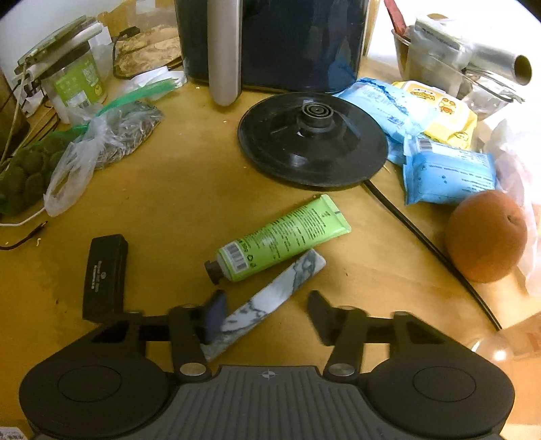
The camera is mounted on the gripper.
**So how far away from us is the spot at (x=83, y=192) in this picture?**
around 22.2 cm

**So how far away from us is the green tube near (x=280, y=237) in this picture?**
around 17.5 cm

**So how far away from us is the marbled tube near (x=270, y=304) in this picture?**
around 16.5 cm

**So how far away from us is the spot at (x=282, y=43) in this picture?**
around 22.7 cm

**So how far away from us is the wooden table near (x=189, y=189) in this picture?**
around 21.9 cm

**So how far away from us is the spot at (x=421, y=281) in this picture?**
around 17.6 cm

